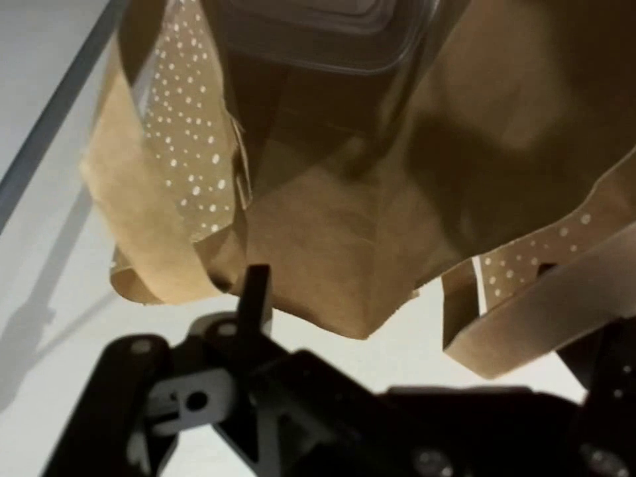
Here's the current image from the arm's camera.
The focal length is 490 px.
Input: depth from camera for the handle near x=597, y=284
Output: 12.9 centimeters.
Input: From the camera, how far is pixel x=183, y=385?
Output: 11.1 centimeters.
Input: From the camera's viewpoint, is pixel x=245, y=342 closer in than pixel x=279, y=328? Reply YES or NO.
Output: YES.
